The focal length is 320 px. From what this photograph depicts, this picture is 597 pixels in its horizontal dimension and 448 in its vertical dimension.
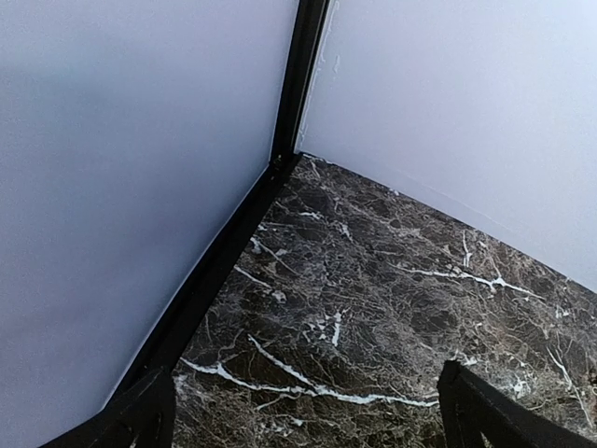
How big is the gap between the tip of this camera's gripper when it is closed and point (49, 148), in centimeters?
14.8

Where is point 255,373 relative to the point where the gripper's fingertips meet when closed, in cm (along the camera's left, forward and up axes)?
(4.0, 19.4, -9.3)

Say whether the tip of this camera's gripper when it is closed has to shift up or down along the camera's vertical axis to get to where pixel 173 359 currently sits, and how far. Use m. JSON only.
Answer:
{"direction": "down", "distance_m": 0.081}

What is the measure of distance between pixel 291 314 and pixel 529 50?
420 mm

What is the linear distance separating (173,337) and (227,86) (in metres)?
0.25

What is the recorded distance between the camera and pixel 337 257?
1.275 feet

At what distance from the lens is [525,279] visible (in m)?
0.42

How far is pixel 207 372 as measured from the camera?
27.8 centimetres

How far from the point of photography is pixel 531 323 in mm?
368

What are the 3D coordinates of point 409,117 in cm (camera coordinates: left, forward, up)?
(-15.7, 40.4, 14.4)

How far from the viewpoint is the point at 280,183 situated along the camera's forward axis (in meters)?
0.45

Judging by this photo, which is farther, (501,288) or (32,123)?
(501,288)

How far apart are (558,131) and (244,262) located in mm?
447

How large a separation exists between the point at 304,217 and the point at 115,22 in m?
0.33

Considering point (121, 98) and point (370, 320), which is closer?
point (121, 98)

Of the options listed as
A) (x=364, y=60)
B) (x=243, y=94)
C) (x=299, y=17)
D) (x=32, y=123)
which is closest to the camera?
(x=32, y=123)

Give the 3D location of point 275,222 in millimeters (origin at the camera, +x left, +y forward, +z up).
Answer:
(23, 405, -1)

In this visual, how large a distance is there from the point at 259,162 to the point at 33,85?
1.218ft

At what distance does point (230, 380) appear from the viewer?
27.8 centimetres

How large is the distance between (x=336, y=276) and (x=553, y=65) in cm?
38.3

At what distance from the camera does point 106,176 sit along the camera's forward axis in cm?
16.7

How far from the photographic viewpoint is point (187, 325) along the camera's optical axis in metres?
0.30

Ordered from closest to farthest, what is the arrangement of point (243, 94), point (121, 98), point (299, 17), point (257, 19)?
1. point (121, 98)
2. point (257, 19)
3. point (243, 94)
4. point (299, 17)

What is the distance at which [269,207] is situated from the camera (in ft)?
1.38

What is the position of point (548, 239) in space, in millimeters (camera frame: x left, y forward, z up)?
(-429, 423, -29)

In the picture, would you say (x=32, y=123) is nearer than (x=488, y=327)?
Yes

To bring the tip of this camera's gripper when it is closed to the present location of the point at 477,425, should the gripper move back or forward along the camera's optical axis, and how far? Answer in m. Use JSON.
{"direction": "back", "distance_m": 0.027}
